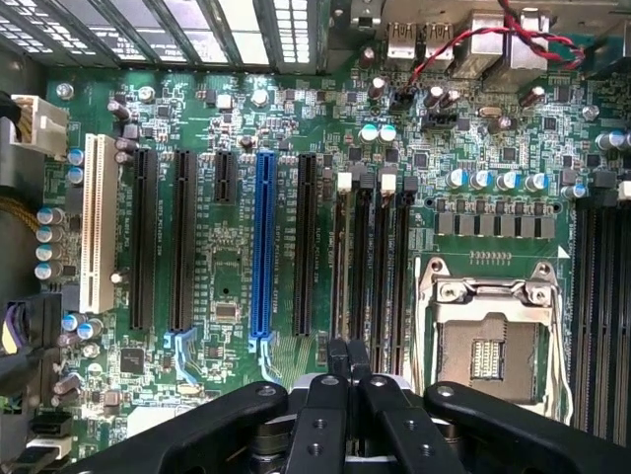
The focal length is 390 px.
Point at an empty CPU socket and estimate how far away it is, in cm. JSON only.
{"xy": [490, 346], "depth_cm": 19.6}
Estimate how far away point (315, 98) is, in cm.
19.8
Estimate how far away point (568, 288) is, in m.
0.20
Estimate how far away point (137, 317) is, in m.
0.19
